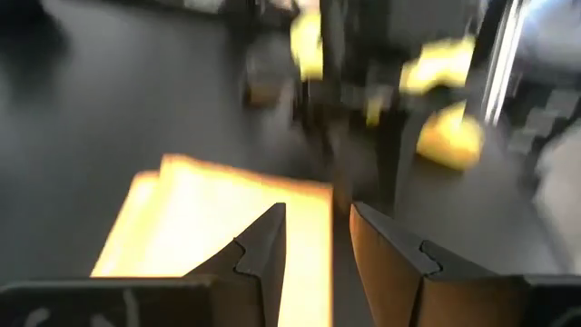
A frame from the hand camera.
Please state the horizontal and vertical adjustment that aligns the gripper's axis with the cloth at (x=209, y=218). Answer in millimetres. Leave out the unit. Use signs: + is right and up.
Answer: [-77, -63]
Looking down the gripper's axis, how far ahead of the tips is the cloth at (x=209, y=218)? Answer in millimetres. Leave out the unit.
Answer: 109
